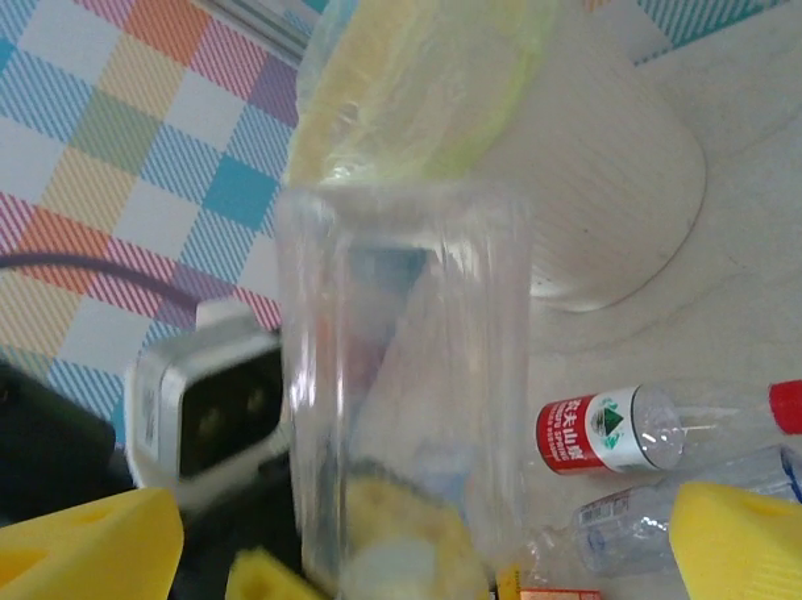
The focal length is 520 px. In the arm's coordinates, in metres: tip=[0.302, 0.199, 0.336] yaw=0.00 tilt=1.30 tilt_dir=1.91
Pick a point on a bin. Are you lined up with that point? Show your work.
Bin: pixel (428, 79)
Spot straight below the gripper: right of the image
Error right in the image ≈ -0.034 m
Error up in the image ≈ 0.261 m
Image right, in the arm's axes = (cos(yaw), sin(yaw)) = (cos(0.00), sin(0.00)) = (1.000, 0.000)
Image up, in the arm's axes = (-sin(yaw), cos(yaw)) = (0.000, 1.000)
Move = error right * image right + error up * image up = -0.034 * (1.000, 0.000) + 0.261 * (0.000, 1.000) = (-0.034, 0.261) m
Target = tip + move = (0.302, 0.199) + (-0.034, 0.261) = (0.268, 0.460) m
Length of the move = sqrt((-0.034)^2 + 0.261^2) = 0.263 m
Lined up (within 0.02 m)? 0.263 >= 0.02, so no
